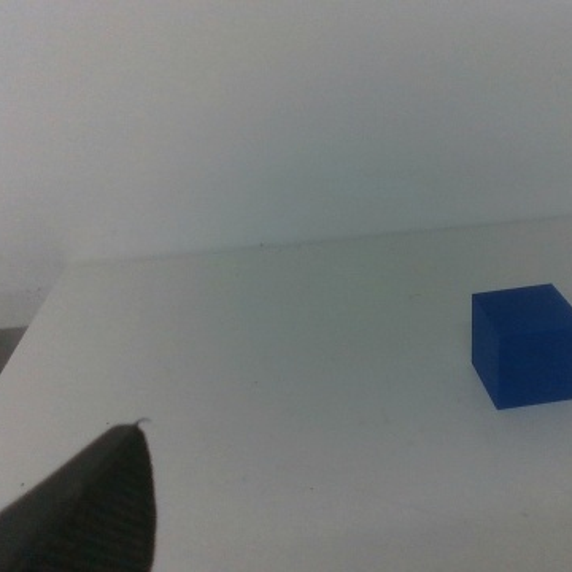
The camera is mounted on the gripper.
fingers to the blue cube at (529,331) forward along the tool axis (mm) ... 250
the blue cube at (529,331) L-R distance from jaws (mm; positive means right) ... +94
